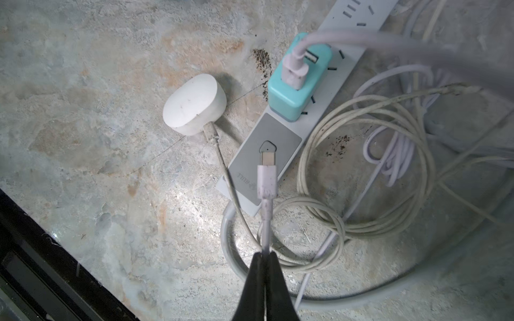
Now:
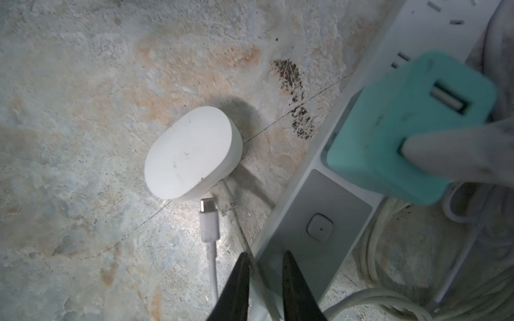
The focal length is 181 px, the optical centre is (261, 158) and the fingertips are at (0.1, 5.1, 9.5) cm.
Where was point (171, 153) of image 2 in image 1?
[180, 100]
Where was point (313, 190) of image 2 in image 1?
[265, 126]
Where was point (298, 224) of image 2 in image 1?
[254, 147]
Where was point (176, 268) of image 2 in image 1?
[177, 187]
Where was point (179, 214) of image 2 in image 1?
[182, 150]
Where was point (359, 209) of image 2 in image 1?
[293, 139]
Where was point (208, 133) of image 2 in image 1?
[203, 88]
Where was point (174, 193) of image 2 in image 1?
[180, 123]
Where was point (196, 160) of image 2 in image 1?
[194, 103]
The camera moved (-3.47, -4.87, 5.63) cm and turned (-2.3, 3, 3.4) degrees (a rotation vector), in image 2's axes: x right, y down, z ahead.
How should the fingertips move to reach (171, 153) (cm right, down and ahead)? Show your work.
Same point in image 1: (180, 100)
Lens distortion: small, but non-square pixels can throw off triangulation
Depth by eye ≈ 10.2 cm
Right of the camera = (x - centre x) * depth / focal length = (171 - 261) * 10.2 / 181 = -5.1 cm
Down from the camera = (y - centre y) * depth / focal length = (153 - 158) * 10.2 / 181 = -0.3 cm
Offset = (right, down, depth) - fingertips = (-5.1, -0.3, 10.2) - (0.1, 5.1, 9.5) = (-5.2, -5.4, 0.7) cm
Between the fingers? no
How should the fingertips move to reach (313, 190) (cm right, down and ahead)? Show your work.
Same point in image 1: (265, 126)
Lens distortion: small, but non-square pixels can throw off triangulation
Depth by eye ≈ 10.0 cm
Right of the camera ≈ 2.9 cm
Down from the camera ≈ 1.6 cm
Offset = (right, down, depth) - fingertips = (2.9, 1.6, 10.0) - (0.1, 5.1, 9.5) = (2.8, -3.5, 0.5) cm
Between the fingers? no
